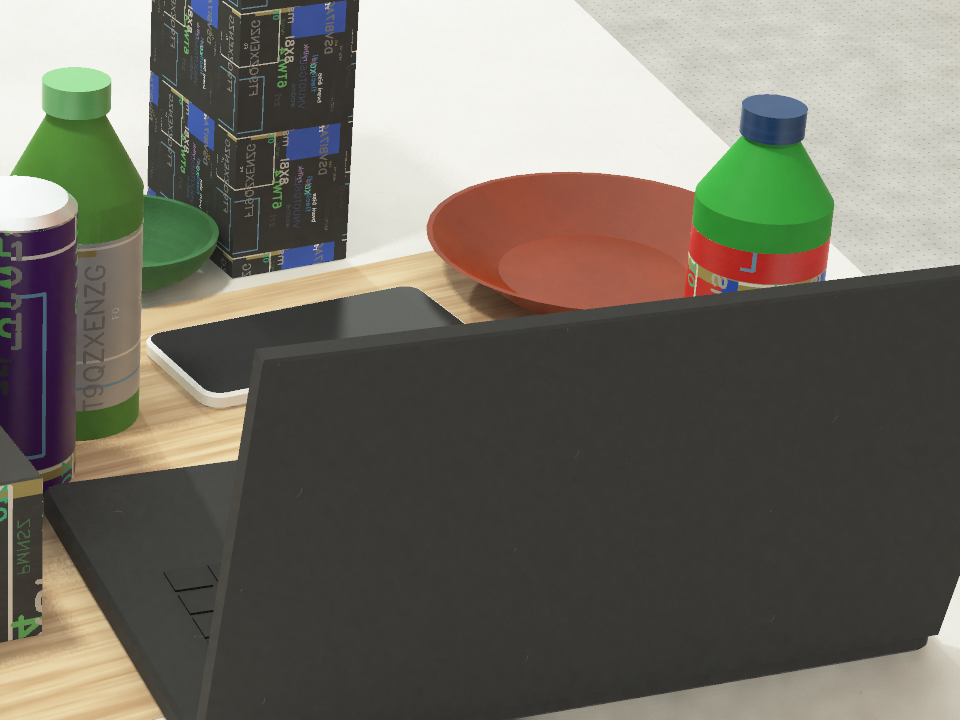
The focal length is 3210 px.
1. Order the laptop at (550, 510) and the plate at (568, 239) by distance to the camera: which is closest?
the laptop
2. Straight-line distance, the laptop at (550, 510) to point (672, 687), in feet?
0.4 feet
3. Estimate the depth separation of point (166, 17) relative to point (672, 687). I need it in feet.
1.1 feet
